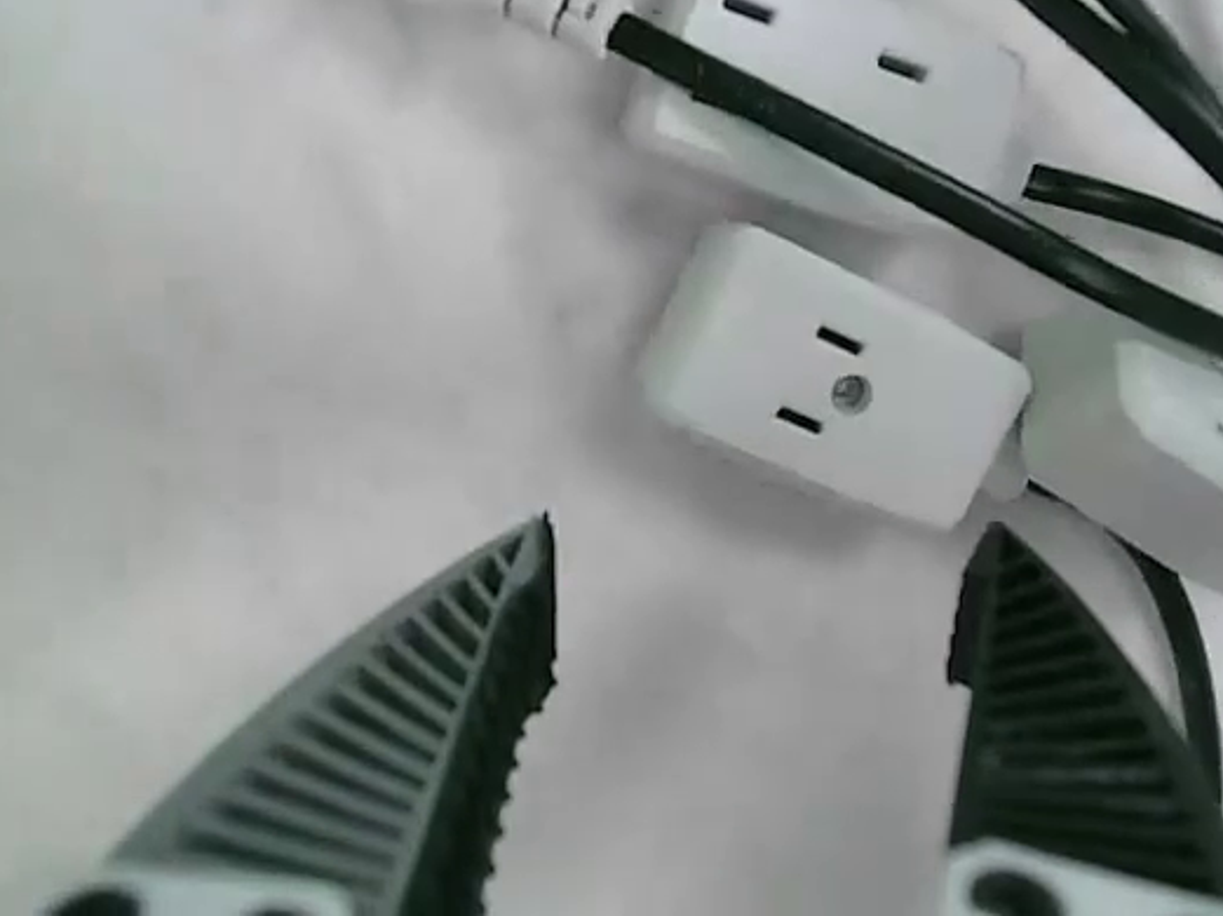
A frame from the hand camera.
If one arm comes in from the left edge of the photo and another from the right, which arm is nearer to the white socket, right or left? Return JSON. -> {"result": "right"}
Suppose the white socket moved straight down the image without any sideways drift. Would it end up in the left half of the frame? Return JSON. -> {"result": "no"}
